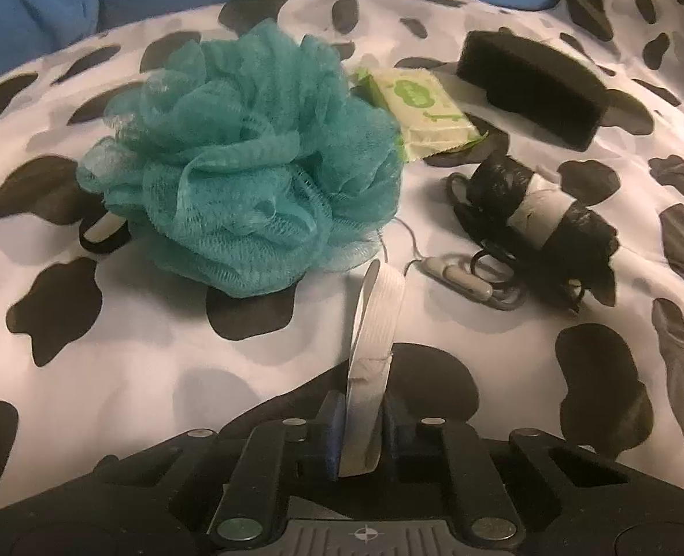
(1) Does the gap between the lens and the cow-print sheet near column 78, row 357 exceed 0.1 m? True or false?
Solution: True.
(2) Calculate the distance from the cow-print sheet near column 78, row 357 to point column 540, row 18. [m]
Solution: A straight line from the cow-print sheet near column 78, row 357 to point column 540, row 18 would be 0.621 m long.
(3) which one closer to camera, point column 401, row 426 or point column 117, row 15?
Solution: Measured from the camera, the closer of point column 401, row 426 and point column 117, row 15 is point column 401, row 426.
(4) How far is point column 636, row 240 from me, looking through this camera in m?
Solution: Along the camera's viewing axis, point column 636, row 240 is 0.230 m out.
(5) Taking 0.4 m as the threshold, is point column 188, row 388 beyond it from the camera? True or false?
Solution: False.
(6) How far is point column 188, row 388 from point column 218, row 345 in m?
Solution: Measured in 3D, the distance from point column 188, row 388 to point column 218, row 345 is 0.023 m.
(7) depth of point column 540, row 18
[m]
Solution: The depth of point column 540, row 18 is 0.462 m.
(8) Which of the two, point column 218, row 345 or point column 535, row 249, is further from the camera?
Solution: Seen from the camera, of point column 218, row 345 and point column 535, row 249 the further one is point column 535, row 249.
